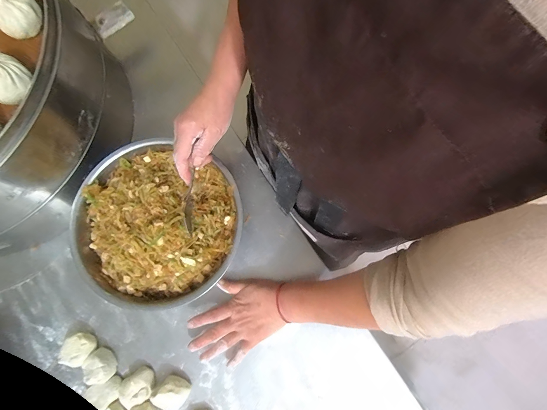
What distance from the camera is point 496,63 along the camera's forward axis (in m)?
0.107

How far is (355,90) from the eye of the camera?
16.1 cm

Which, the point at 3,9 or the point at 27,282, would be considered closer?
the point at 3,9

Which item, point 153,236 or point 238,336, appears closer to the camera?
point 153,236

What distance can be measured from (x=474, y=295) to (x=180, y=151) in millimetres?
349

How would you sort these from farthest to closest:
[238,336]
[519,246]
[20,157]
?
[238,336]
[20,157]
[519,246]

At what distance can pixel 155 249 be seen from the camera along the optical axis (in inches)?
15.75

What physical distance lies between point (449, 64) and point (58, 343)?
63.1 centimetres

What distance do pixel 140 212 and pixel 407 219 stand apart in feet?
1.190

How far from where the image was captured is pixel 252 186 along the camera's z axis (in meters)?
0.521

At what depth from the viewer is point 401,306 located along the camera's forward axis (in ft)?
0.923

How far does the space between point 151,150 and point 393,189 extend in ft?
1.339

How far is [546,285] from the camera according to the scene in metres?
0.163

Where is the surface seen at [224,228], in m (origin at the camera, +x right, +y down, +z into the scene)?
(-0.078, 0.038, 0.443)

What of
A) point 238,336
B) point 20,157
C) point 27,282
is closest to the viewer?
point 20,157

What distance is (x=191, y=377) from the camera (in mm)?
451

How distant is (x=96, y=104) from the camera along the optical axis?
0.444 metres

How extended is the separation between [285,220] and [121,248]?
260 millimetres

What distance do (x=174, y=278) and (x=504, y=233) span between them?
0.389 meters

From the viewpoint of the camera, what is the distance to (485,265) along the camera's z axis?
191mm

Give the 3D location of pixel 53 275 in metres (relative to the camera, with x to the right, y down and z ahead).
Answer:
(-0.382, 0.122, 0.482)

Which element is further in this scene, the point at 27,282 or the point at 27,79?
the point at 27,282

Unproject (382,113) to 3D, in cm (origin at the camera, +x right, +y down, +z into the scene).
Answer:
(6.0, -5.1, 15.3)
